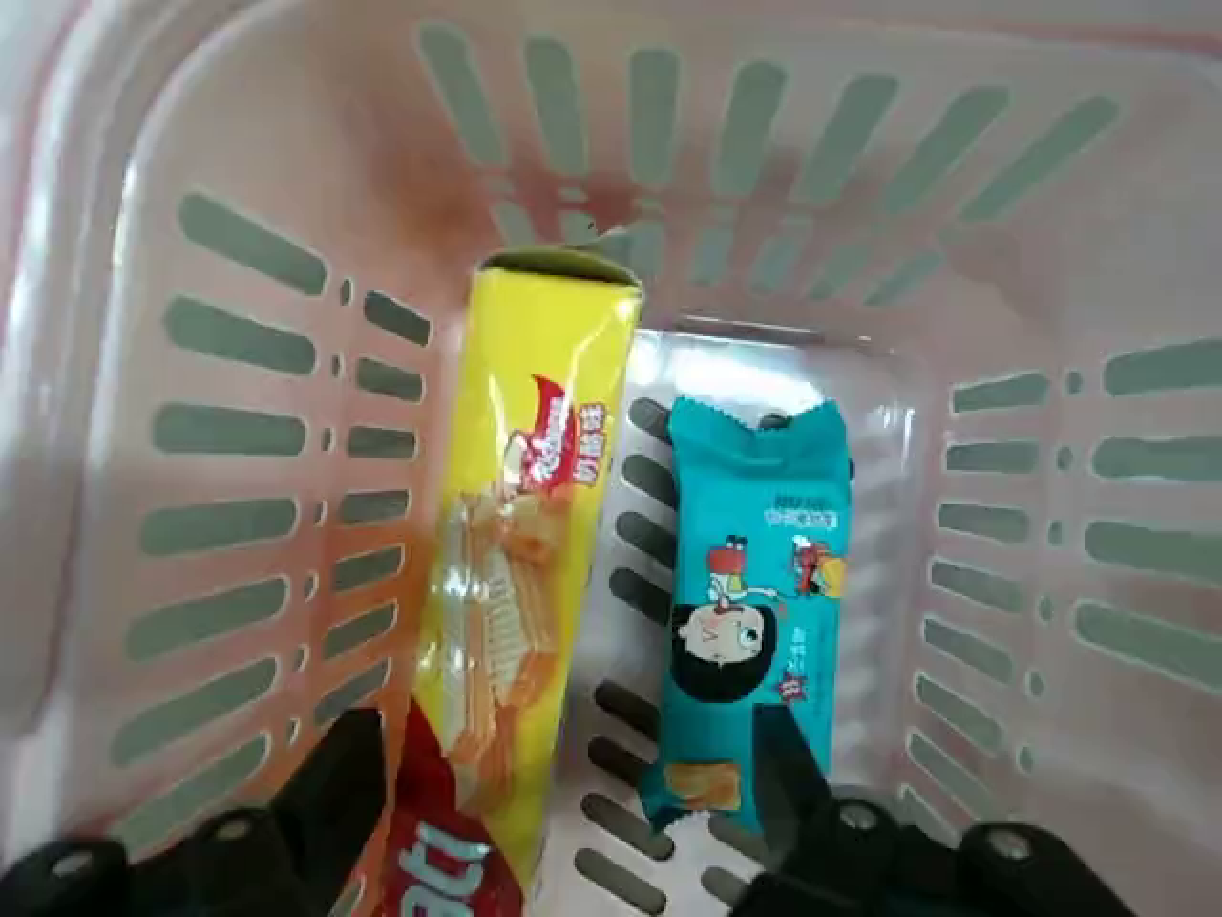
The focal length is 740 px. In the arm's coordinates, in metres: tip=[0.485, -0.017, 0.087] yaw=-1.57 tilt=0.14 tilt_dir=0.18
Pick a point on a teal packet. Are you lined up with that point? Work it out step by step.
Teal packet: pixel (766, 505)
Spot straight below the gripper: (573, 721)
Gap right in the picture ≈ 0.049 m
Gap up in the picture ≈ 0.043 m
Picture right, in the arm's axes = (cos(yaw), sin(yaw)) = (cos(-1.57), sin(-1.57)) = (0.001, -1.000)
Picture up, in the arm's axes = (-sin(yaw), cos(yaw)) = (1.000, 0.001)
Move = gap right · picture right + gap up · picture up = 0.049 · (0.001, -1.000) + 0.043 · (1.000, 0.001) = (0.043, -0.049) m
Goal = tip + move = (0.485, -0.017) + (0.043, -0.049) = (0.528, -0.066) m
Length of the move = √(0.043² + (-0.049)²) = 0.065 m
Lined up (within 0.02 m)? 0.065 ≥ 0.02, so no
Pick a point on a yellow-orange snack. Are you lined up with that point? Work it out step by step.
Yellow-orange snack: pixel (554, 310)
Spot straight below the gripper: (573, 721)
Gap right in the picture ≈ -0.002 m
Gap up in the picture ≈ 0.083 m
Picture right, in the arm's axes = (cos(yaw), sin(yaw)) = (cos(-1.57), sin(-1.57)) = (0.001, -1.000)
Picture up, in the arm's axes = (-sin(yaw), cos(yaw)) = (1.000, 0.001)
Move = gap right · picture right + gap up · picture up = -0.002 · (0.001, -1.000) + 0.083 · (1.000, 0.001) = (0.083, 0.002) m
Goal = tip + move = (0.485, -0.017) + (0.083, 0.002) = (0.568, -0.015) m
Length of the move = √(0.083² + 0.002²) = 0.083 m
Lined up (within 0.02 m)? 0.083 ≥ 0.02, so no
